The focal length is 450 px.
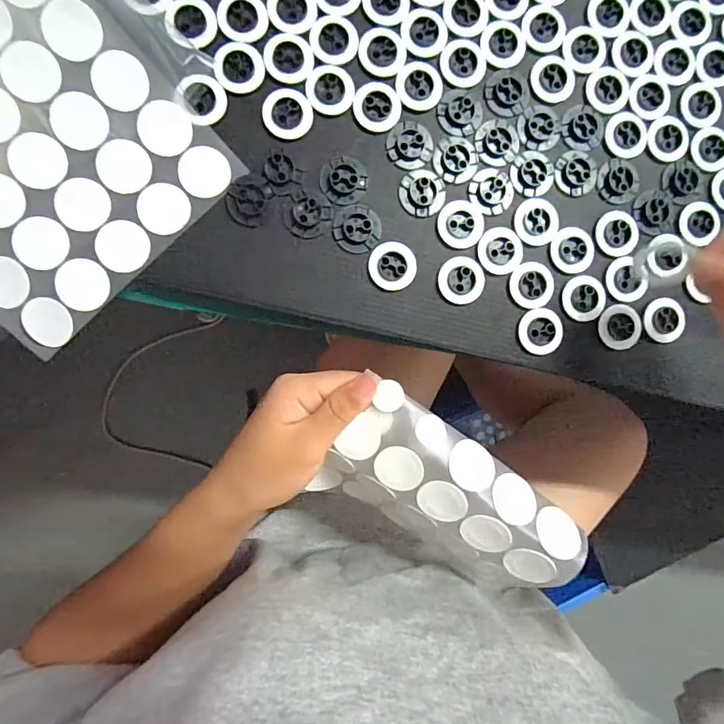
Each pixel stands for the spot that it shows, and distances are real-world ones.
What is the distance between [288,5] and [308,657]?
346 millimetres

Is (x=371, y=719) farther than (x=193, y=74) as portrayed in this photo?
No

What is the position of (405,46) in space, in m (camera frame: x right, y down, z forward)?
(0.026, -0.187, 0.267)

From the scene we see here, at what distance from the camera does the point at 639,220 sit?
0.289 metres

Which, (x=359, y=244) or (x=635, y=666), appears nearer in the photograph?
(x=359, y=244)

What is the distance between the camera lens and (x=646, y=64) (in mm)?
286

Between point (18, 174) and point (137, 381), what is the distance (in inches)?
33.58

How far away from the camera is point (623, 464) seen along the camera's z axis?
59.8 cm

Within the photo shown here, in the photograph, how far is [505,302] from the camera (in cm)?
28.0

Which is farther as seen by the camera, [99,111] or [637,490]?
[637,490]

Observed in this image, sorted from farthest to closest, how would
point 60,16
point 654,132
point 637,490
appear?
point 637,490, point 654,132, point 60,16

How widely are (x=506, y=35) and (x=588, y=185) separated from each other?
4.05 inches

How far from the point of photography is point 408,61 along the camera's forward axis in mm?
268

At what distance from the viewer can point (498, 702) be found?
8.42 inches

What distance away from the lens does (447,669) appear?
22.6 cm

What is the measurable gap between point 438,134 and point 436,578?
283 millimetres

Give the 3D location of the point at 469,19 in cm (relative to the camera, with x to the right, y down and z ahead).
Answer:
(6.4, -20.5, 27.1)

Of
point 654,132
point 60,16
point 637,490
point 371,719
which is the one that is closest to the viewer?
point 371,719

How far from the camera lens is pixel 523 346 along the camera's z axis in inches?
11.02

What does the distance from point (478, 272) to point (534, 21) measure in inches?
6.21

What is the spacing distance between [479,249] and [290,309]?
0.394 ft

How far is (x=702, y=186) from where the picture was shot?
0.965 feet

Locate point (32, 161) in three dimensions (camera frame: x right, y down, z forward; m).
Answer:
(-0.173, -0.106, 0.238)
